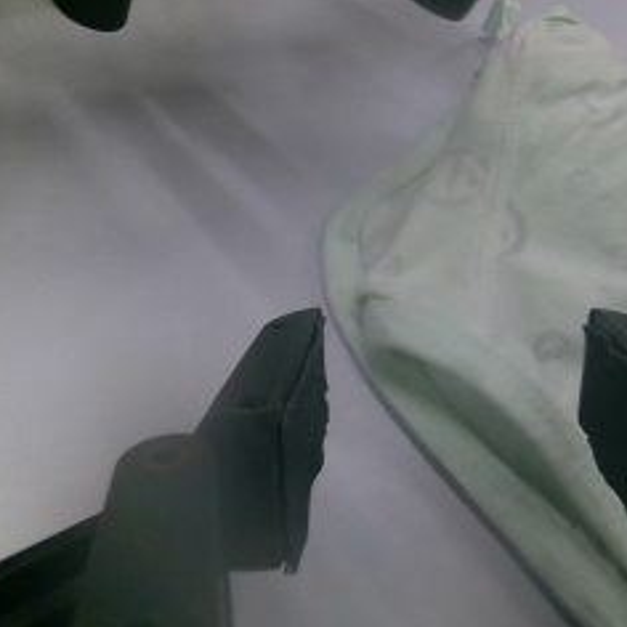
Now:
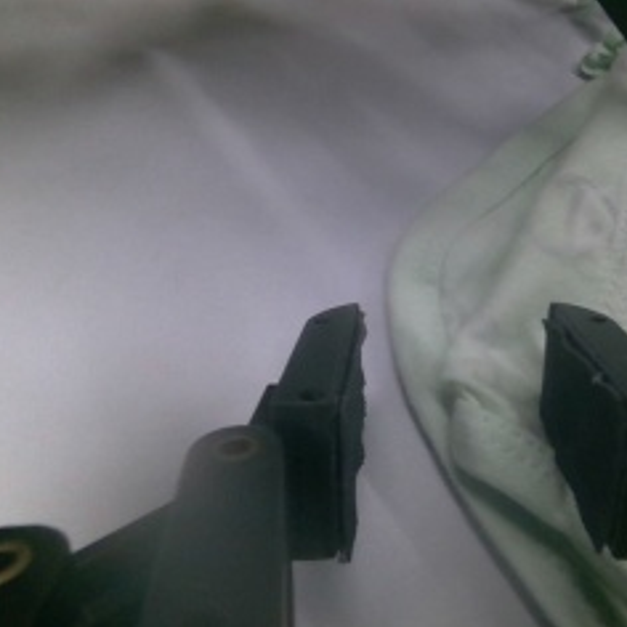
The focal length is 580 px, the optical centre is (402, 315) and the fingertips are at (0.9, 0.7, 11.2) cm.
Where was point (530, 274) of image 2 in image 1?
[422, 221]
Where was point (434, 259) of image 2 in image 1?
[354, 223]
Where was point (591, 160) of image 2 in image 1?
[468, 133]
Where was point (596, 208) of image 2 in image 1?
[472, 168]
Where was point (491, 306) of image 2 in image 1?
[394, 246]
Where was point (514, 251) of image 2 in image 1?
[411, 207]
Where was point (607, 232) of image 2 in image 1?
[480, 183]
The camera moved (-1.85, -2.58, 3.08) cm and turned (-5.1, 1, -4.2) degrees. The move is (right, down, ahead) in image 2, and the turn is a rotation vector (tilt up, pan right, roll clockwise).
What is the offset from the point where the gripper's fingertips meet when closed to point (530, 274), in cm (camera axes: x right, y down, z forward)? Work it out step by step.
Match in image 1: (422, 221)
Lens distortion: small
Corrected for the turn = (422, 221) rotated by (5.1, -1, 4.2) degrees = (421, 169)
Disparity in x = 421 − 530 = -109 px
Pixels from centre = 421 − 402 = 19 px
Depth = (focal length × move right − pixels from centre × move ahead) / disparity = (580 × (-1.85) − 19 × 3.08) / (-109) = (-1073 − 58.52) / (-109) = -1131.52 / (-109) = 10.4 cm
Right of the camera = (x − centre x) × depth / focal length = (530 − 402) × 10.4 / 580 = 2.3 cm
Down from the camera = (y − centre y) × depth / focal length = (274 − 315) × 10.4 / 580 = -0.7 cm
Offset = (right, down, depth) − fingertips = (2.3, -0.7, 10.4) − (0.9, 0.7, 11.2) = (1.4, -1.4, -0.8) cm
Between the fingers? maybe
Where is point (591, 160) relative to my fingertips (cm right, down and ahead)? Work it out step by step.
Match in image 1: (468, 133)
Lens distortion: small
Corrected for the turn = (468, 133) rotated by (5.1, -1, 4.2) degrees = (475, 80)
Disparity in x = 475 − 591 = -116 px
Pixels from centre = 475 − 402 = 73 px
Depth = (focal length × move right − pixels from centre × move ahead) / disparity = (580 × (-1.85) − 73 × 3.08) / (-116) = (-1073 − 224.84) / (-116) = -1297.84 / (-116) = 11.2 cm
Right of the camera = (x − centre x) × depth / focal length = (591 − 402) × 11.2 / 580 = 3.6 cm
Down from the camera = (y − centre y) × depth / focal length = (160 − 315) × 11.2 / 580 = -3.0 cm
Offset = (right, down, depth) − fingertips = (3.6, -3.0, 11.2) − (0.9, 0.7, 11.2) = (2.7, -3.7, 0.0) cm
Between the fingers? no
